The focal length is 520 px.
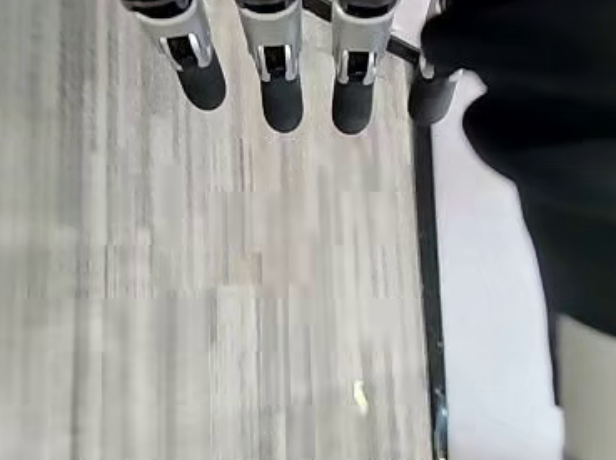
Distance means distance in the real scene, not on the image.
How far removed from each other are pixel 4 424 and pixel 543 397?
93.5 cm

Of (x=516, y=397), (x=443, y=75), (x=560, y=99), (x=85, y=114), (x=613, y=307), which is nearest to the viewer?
(x=560, y=99)

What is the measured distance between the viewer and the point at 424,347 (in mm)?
1248

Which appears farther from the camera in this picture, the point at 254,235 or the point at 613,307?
the point at 254,235

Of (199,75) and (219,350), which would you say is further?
(219,350)

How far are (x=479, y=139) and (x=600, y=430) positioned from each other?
62 millimetres

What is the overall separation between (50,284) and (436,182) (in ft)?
2.831

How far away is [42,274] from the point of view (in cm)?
65.3

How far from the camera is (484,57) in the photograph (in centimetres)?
6.6

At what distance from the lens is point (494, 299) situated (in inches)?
44.38

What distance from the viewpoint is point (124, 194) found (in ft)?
2.411

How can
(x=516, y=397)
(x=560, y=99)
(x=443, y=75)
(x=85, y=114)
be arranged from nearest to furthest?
(x=560, y=99) → (x=443, y=75) → (x=85, y=114) → (x=516, y=397)

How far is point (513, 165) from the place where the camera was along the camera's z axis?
7.4 cm

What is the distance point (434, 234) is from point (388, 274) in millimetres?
153

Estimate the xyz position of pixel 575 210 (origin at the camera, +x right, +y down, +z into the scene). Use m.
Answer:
(0.036, -0.003, 0.069)

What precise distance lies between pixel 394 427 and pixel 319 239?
0.470 meters

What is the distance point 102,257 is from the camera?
2.324 ft

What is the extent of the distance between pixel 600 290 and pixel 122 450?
757 millimetres

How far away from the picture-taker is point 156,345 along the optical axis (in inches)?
29.95

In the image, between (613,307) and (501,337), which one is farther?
(501,337)

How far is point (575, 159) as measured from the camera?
0.205 ft

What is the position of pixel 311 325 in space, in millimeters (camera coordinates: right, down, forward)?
(7, 181, 1000)

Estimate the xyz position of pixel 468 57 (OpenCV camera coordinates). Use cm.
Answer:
(2.2, -2.4, 7.0)
